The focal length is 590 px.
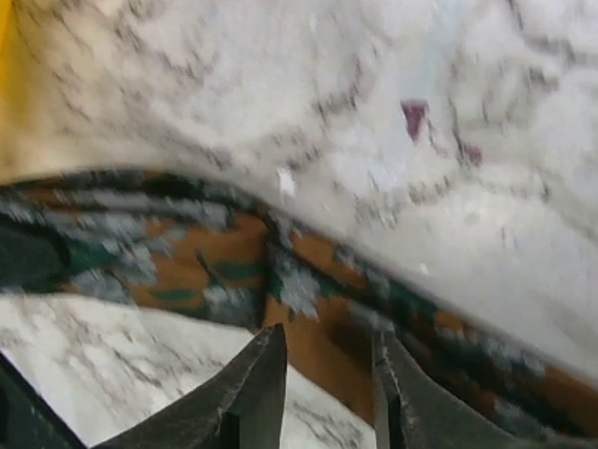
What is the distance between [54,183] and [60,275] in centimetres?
2.7

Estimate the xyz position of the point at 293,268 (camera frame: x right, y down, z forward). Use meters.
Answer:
(-0.001, 0.013, 0.166)

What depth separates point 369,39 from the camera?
147mm

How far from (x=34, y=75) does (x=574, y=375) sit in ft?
0.760

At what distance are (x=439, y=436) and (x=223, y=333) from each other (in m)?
0.134

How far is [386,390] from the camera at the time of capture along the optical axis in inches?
3.91

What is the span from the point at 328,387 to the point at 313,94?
8.4 cm

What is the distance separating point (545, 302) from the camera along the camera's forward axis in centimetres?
12.8

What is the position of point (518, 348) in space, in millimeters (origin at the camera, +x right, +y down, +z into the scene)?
(52, 29, 133)

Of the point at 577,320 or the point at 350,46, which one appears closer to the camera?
the point at 577,320

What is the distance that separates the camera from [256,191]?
18.1 cm

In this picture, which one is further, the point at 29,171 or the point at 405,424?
the point at 29,171

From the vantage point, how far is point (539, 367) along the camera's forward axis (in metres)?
0.128

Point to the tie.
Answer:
[168,271]

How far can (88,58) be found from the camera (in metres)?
0.225

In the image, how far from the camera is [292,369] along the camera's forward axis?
0.604 ft

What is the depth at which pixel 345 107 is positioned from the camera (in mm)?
155
